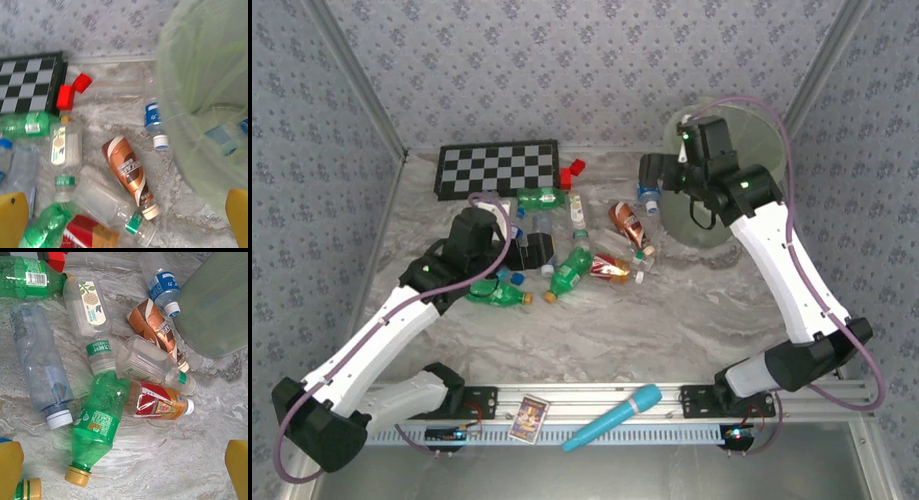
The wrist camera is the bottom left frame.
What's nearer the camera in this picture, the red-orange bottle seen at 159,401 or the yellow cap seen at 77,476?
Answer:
yellow cap
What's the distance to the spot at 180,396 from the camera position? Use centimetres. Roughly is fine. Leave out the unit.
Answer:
35
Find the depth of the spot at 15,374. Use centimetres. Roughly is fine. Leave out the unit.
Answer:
29
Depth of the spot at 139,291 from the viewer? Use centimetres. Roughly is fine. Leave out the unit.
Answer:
48
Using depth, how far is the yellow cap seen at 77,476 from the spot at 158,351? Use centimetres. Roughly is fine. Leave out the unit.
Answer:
23
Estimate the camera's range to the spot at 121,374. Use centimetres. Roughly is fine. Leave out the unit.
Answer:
36
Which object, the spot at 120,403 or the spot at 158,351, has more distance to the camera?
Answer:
spot at 158,351
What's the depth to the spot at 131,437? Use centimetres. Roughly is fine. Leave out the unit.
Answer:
35
